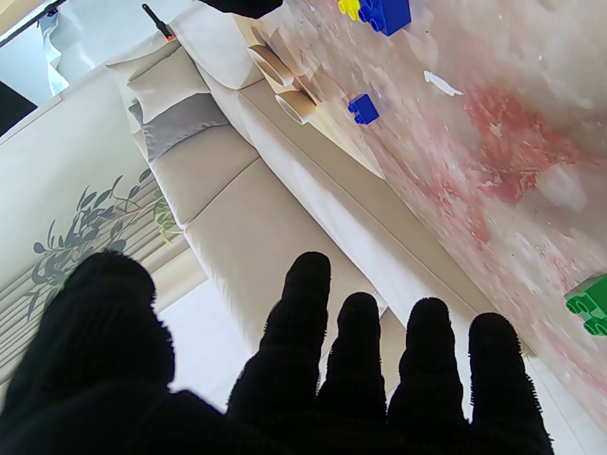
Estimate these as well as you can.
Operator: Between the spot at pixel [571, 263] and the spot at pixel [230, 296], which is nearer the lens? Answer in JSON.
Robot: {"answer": "spot at pixel [571, 263]"}
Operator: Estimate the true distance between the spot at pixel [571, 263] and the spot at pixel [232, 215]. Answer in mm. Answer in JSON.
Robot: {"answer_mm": 542}
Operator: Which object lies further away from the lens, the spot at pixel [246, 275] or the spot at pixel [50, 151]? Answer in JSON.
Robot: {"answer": "spot at pixel [50, 151]"}
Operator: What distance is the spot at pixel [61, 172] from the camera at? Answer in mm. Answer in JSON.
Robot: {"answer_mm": 846}
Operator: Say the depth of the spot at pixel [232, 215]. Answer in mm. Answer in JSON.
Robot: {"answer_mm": 660}
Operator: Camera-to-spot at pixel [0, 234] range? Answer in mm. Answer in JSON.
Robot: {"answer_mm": 813}
